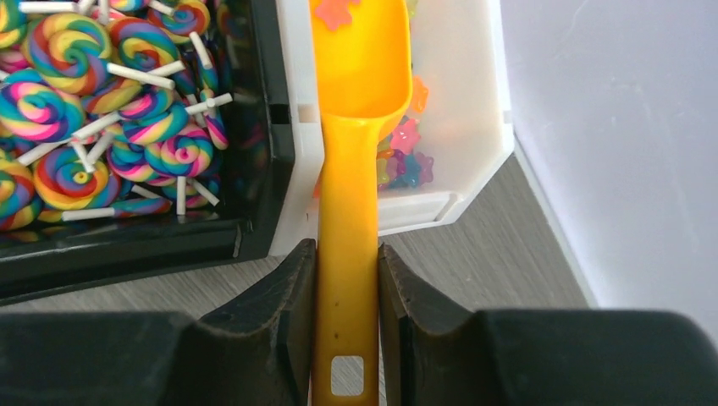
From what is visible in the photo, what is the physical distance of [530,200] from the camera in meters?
0.318

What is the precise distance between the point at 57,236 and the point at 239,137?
72 mm

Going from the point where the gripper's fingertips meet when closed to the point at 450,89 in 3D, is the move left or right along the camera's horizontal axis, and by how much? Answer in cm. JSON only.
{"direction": "right", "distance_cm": 5.4}

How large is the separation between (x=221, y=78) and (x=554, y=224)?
12.20 inches

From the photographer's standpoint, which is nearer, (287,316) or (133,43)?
(287,316)

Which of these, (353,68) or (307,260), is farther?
(353,68)

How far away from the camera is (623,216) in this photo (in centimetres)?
31.1

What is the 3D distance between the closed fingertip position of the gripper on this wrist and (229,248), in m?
0.049

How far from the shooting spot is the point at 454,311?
0.079 meters

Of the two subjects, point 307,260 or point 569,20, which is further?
point 569,20

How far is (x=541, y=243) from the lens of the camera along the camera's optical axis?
325 mm

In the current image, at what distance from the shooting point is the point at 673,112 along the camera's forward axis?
0.239 m

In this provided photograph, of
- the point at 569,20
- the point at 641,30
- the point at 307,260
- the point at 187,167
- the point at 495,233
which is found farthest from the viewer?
the point at 495,233

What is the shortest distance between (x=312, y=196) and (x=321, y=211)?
12 millimetres

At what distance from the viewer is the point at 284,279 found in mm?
101

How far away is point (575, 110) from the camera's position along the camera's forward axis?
28.3cm

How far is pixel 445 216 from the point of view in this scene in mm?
206

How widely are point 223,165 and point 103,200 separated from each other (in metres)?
0.049

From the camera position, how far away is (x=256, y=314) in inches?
3.03

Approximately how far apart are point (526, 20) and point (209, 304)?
28.5 centimetres

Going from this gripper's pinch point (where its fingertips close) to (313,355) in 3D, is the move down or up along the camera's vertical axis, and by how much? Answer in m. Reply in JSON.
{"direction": "down", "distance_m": 0.028}

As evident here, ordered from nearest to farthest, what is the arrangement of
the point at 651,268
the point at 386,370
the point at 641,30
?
the point at 386,370
the point at 641,30
the point at 651,268

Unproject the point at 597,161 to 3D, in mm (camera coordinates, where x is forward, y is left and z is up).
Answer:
(296, -198, 38)

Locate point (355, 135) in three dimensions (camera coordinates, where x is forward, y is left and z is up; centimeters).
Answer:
(14.5, 0.0, 2.8)

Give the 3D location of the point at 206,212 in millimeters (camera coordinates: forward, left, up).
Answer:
(160, 65, -2)

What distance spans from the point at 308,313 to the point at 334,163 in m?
0.059

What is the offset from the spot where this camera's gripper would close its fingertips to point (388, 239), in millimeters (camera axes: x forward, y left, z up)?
(92, -25, -3)
